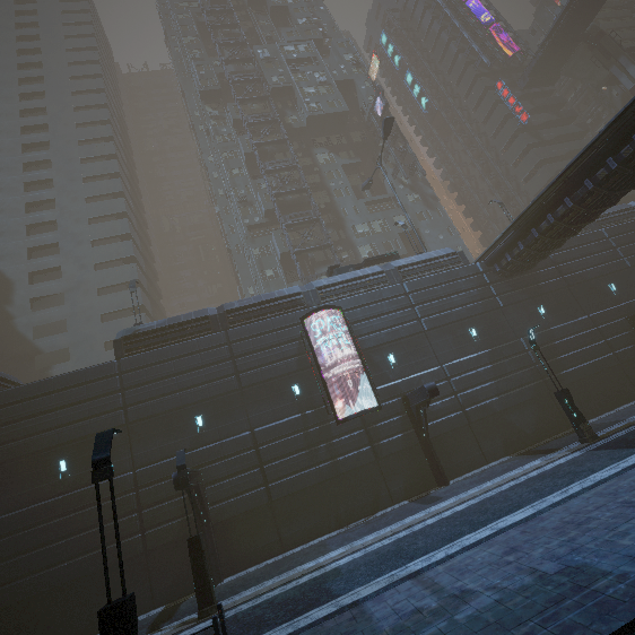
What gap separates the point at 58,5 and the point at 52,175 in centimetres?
3366

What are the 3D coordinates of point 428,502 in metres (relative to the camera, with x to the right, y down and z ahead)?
(5.17, 8.55, 17.06)

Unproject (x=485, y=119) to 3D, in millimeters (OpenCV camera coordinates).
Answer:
(26118, -30927, 55348)

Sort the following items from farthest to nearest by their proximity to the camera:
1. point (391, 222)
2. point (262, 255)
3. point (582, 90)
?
point (582, 90) → point (391, 222) → point (262, 255)

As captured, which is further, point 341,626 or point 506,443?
point 506,443

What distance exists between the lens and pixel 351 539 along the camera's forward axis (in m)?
15.6

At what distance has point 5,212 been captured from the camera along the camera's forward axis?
38.4m

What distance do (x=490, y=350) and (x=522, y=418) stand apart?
4.33m

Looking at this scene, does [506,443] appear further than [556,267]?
No

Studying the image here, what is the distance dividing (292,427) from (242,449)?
2.81 m

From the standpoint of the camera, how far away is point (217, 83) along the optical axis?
48201 millimetres

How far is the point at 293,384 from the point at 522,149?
165 feet

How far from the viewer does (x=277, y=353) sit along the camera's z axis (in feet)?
70.3

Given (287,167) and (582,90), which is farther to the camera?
(582,90)

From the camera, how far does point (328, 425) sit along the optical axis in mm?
20201

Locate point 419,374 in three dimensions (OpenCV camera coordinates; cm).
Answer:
(620, 342, 2200)

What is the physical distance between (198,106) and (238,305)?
43983 millimetres

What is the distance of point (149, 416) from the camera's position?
19.3 m

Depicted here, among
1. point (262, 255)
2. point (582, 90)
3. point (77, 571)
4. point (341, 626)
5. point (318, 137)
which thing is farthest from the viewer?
point (582, 90)

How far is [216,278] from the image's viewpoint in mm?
74358

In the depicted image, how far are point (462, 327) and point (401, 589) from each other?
57.5 feet

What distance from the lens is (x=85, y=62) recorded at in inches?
1932

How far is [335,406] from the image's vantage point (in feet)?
66.4
